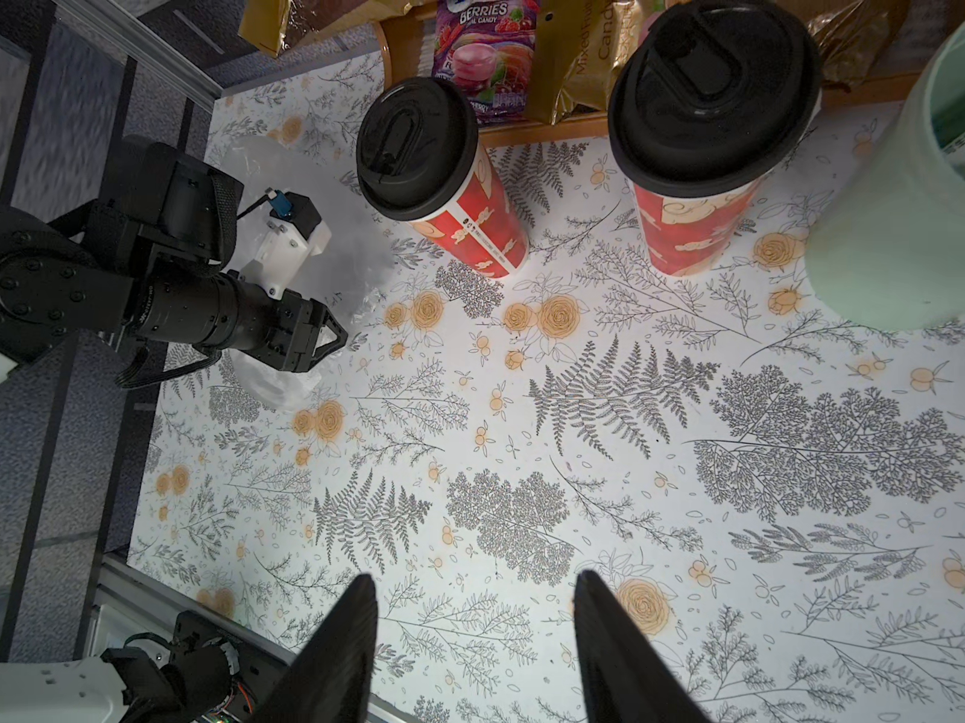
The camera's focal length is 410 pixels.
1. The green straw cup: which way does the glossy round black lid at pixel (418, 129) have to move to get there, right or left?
right
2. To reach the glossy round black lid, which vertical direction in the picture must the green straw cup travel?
up
